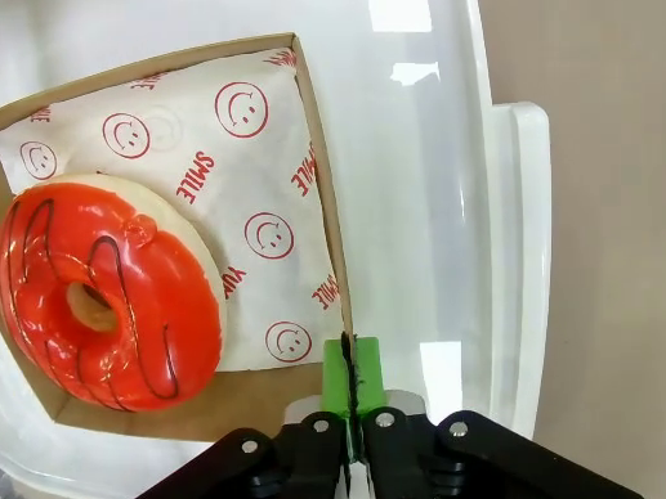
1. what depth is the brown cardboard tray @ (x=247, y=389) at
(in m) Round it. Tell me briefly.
The range from the camera to the brown cardboard tray @ (x=247, y=389) is 0.18 metres.
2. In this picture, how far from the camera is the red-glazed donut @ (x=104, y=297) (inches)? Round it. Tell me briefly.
From the viewpoint of this photo, the red-glazed donut @ (x=104, y=297) is 5 inches away.
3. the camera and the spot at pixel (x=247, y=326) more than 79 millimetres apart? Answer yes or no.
yes
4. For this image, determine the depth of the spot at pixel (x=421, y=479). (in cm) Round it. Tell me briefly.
The range from the camera to the spot at pixel (x=421, y=479) is 8 centimetres.
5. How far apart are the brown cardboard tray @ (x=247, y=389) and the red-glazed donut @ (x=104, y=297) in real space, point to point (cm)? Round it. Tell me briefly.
The straight-line distance between the brown cardboard tray @ (x=247, y=389) and the red-glazed donut @ (x=104, y=297) is 7 centimetres.
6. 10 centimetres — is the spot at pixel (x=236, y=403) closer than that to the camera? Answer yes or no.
no
